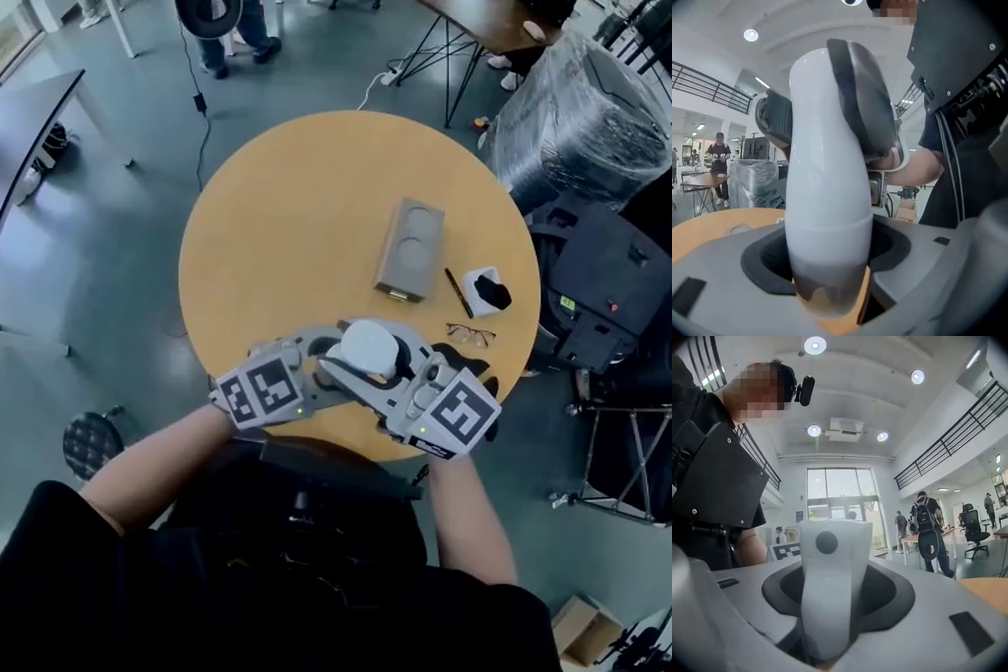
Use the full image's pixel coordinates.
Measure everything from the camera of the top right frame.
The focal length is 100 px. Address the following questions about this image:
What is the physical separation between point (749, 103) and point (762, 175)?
607.4cm

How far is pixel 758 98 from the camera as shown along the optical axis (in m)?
3.625

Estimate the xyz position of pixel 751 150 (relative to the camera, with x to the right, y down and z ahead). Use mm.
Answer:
(-3497, -697, 2988)

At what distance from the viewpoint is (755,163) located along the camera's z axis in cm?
133.8

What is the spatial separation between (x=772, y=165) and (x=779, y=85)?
25.775 ft

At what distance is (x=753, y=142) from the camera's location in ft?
9.900

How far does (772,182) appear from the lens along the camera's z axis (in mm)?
1609

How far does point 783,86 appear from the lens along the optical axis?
562.9 centimetres

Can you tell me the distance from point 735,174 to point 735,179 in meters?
0.100

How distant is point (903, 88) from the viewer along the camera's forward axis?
5.055m

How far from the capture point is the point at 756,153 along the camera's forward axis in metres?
3.049

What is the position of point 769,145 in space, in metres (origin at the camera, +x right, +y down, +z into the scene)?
(-2.646, -0.839, 3.108)

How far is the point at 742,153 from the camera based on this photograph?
3118 mm

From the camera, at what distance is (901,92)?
544.9 centimetres

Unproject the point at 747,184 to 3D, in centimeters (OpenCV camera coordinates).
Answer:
(-155.0, 29.8, 122.6)
